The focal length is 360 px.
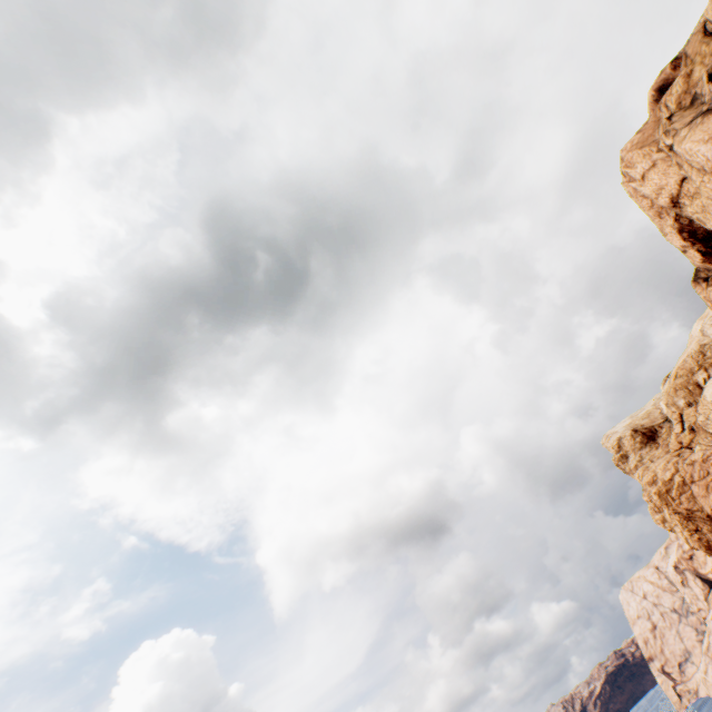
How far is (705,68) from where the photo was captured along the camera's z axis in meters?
14.2

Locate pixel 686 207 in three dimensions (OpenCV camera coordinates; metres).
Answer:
(13.70, -6.15, 14.73)

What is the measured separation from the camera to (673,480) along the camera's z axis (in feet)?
165

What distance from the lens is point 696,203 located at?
555 inches

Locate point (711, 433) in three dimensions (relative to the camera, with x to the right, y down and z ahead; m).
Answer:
(47.99, 10.44, 48.06)

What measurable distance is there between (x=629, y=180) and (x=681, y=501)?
5444 centimetres

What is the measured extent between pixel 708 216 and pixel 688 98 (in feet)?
16.2

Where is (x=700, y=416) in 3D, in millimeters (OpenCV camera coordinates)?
(48783, 8590, 50438)

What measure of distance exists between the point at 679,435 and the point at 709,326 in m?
16.9

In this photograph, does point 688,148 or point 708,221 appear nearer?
point 688,148

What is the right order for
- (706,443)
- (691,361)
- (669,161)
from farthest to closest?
(691,361) > (706,443) > (669,161)

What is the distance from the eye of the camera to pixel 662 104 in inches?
631

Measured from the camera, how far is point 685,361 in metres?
54.4

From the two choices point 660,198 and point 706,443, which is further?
point 706,443

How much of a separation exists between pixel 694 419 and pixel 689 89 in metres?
57.7

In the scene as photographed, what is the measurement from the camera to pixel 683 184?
14219 millimetres

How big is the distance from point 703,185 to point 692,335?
2471 inches

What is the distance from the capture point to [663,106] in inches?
619

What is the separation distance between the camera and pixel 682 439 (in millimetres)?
53750

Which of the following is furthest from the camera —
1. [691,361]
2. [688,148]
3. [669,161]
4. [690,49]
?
[691,361]

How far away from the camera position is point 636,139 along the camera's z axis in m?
16.8

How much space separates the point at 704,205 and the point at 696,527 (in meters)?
57.1
